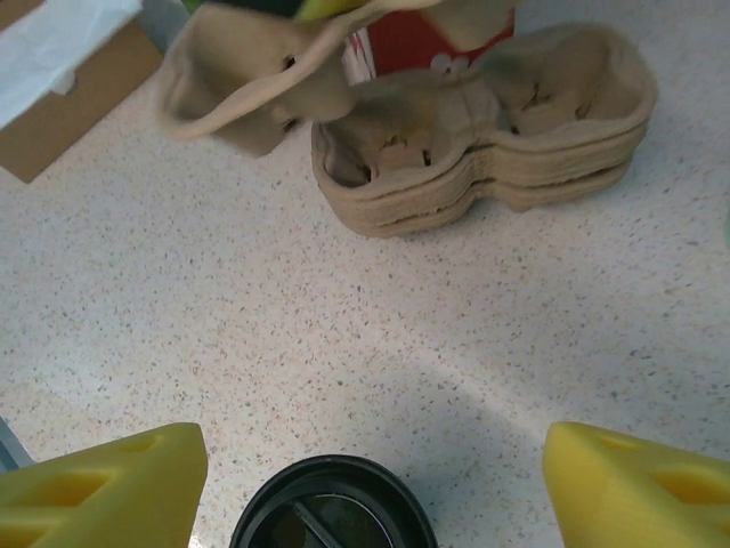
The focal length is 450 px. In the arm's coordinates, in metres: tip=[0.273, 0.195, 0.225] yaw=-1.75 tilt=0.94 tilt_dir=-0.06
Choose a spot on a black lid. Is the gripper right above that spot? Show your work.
Black lid: at (333, 507)
Going straight down, the gripper lands at: (429, 486)
Offset right in the picture: about -0.031 m
Offset up in the picture: about -0.012 m
Picture right, in the arm's axes = (cos(yaw), sin(yaw)) = (cos(-1.75), sin(-1.75)) = (-0.178, -0.984)
Picture up, in the arm's axes = (-sin(yaw), cos(yaw)) = (0.984, -0.178)
Move = offset right * picture right + offset up * picture up = -0.031 * (-0.178, -0.984) + (-0.012) * (0.984, -0.178) = (-0.006, 0.033) m
Target = tip + move = (0.273, 0.195) + (-0.006, 0.033) = (0.267, 0.228) m
Length of the move = sqrt((-0.006)^2 + 0.033^2) = 0.034 m
Lined up (within 0.02 m)? 0.034 >= 0.02, so no
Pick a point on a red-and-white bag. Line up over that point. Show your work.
Red-and-white bag: at (398, 46)
Going straight down, the gripper lands at: (429, 486)
Offset right in the picture: about 0.004 m
Offset up in the picture: about 0.285 m
Picture right, in the arm's axes = (cos(yaw), sin(yaw)) = (cos(-1.75), sin(-1.75)) = (-0.178, -0.984)
Picture up, in the arm's axes = (-sin(yaw), cos(yaw)) = (0.984, -0.178)
Move = offset right * picture right + offset up * picture up = 0.004 * (-0.178, -0.984) + 0.285 * (0.984, -0.178) = (0.280, -0.055) m
Target = tip + move = (0.273, 0.195) + (0.280, -0.055) = (0.553, 0.140) m
Length of the move = sqrt(0.280^2 + (-0.055)^2) = 0.285 m
Lined up already (within 0.02 m)? 0.285 >= 0.02, so no
